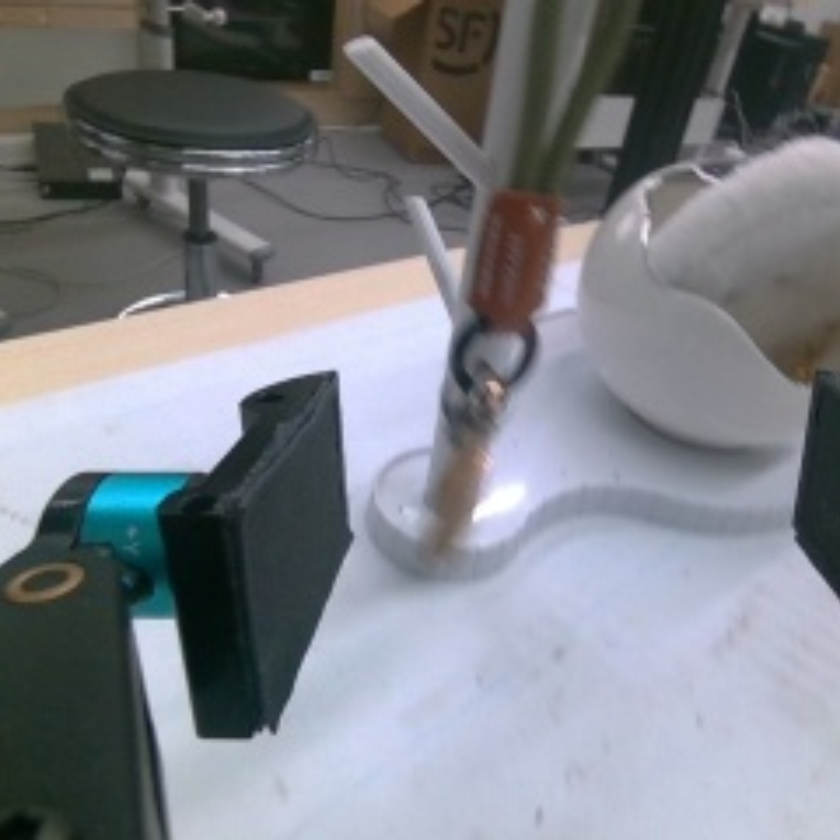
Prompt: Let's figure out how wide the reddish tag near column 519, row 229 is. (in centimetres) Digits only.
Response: 2.0

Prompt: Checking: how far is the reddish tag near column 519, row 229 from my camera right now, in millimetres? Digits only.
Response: 202

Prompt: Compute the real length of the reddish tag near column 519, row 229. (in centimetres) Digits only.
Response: 3.8

